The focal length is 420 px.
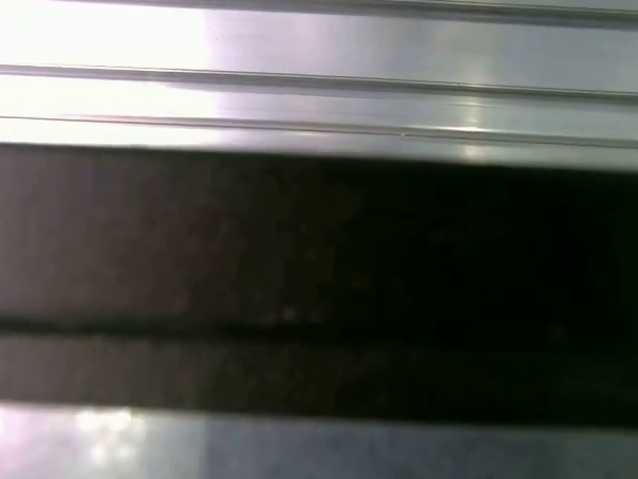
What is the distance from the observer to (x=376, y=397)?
184mm

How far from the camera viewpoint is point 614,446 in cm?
16.5

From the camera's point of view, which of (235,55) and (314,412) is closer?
(314,412)

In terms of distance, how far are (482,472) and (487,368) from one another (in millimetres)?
45

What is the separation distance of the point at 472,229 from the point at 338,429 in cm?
11.0

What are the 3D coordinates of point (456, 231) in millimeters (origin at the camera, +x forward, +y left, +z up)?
(200, -66, 4)

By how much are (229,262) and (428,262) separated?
0.301ft

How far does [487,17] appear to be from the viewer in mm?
200

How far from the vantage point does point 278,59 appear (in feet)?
0.648

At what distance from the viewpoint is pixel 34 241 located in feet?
0.572

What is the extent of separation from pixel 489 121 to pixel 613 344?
0.119m

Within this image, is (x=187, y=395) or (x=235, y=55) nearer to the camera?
(x=187, y=395)

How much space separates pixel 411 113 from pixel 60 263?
17.0 centimetres

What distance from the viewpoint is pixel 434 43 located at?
19.9 centimetres

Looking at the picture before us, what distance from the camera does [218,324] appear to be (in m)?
0.190

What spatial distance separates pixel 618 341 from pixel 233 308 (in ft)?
0.584

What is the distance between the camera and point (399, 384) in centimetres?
18.7

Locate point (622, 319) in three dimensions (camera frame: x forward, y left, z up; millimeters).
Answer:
(195, -142, -37)

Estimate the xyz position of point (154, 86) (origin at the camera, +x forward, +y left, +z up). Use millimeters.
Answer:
(198, 78, 73)

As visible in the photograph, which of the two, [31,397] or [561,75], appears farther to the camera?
[561,75]

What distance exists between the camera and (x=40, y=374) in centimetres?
16.3
